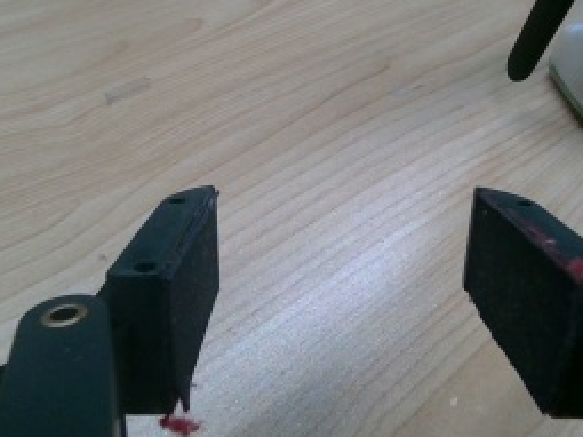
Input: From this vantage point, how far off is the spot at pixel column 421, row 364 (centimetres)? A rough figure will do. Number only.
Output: 14
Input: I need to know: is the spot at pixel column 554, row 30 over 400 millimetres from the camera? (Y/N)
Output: N.
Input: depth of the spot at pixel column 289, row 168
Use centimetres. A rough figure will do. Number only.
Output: 19
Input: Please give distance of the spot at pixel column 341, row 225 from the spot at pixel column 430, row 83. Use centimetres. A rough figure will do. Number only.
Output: 10
